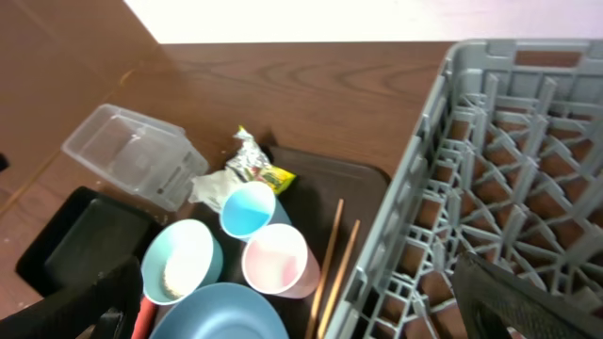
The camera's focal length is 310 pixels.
**Which direction, left or right, aligns the end effector with the bowl located at (224, 312)?**
left

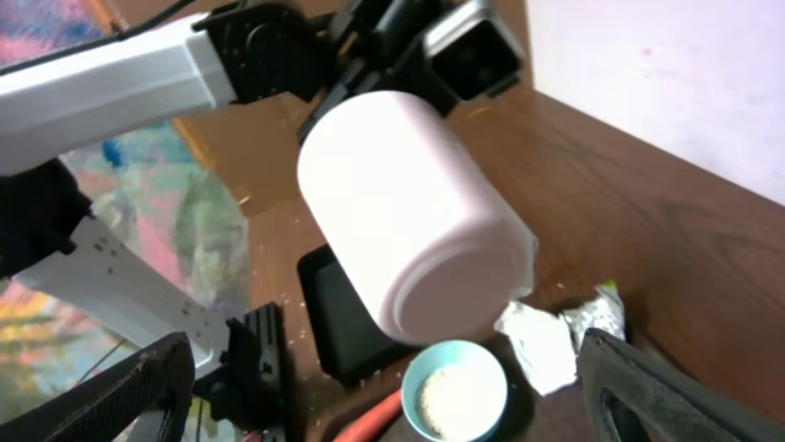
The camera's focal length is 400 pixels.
**Which direction, left or right, aligns the end effector with the bowl located at (461, 354)?**
right

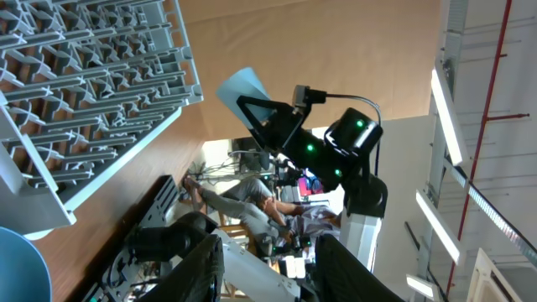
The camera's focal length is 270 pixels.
**Which direction, left or right, aligns the end effector with the blue cup located at (25, 277)?**
left

